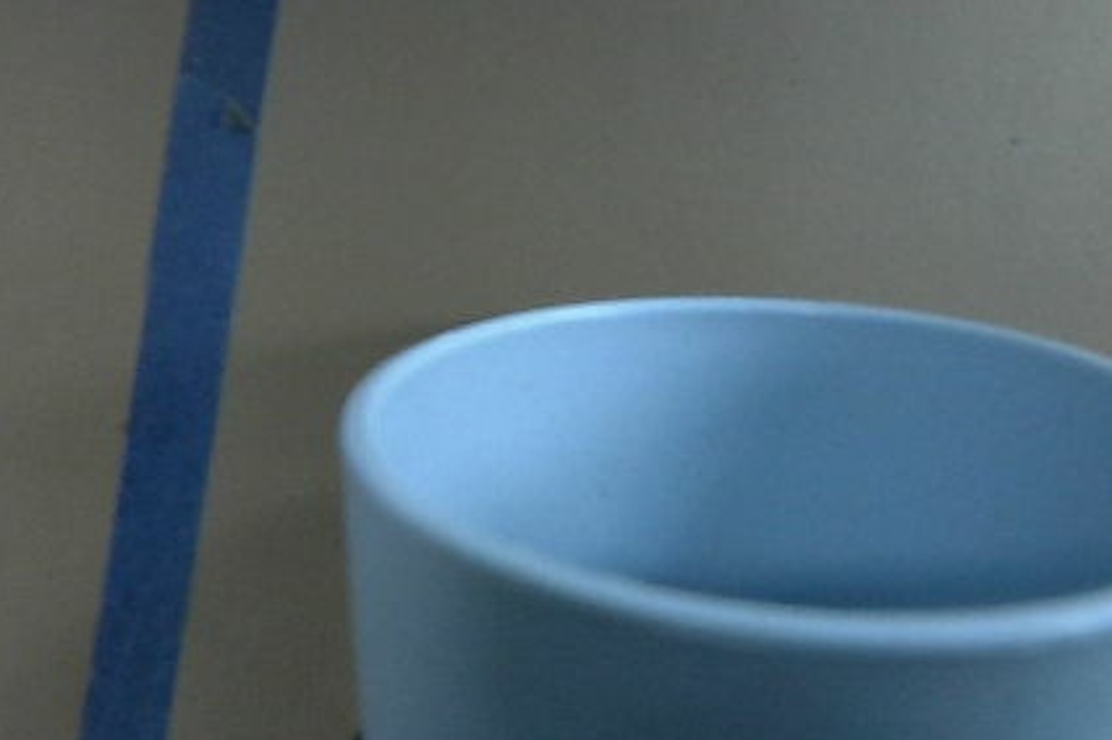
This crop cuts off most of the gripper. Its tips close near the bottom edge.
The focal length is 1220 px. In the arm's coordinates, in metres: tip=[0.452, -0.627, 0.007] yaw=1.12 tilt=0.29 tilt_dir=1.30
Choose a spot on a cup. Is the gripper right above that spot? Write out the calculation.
Cup: pixel (985, 712)
Going straight down, the gripper lands at: (711, 702)
Offset right in the image: about -0.004 m
Offset up in the image: about 0.028 m
Image right, in the arm's axes = (cos(yaw), sin(yaw)) = (cos(1.12), sin(1.12)) = (0.436, 0.900)
Image up, in the arm's axes = (-sin(yaw), cos(yaw)) = (-0.900, 0.436)
Move = offset right * image right + offset up * image up = -0.004 * (0.436, 0.900) + 0.028 * (-0.900, 0.436) = (-0.027, 0.009) m
Goal = tip + move = (0.452, -0.627) + (-0.027, 0.009) = (0.425, -0.618) m
Length of the move = sqrt((-0.027)^2 + 0.009^2) = 0.028 m
Lined up (within 0.02 m)? 0.028 >= 0.02, so no
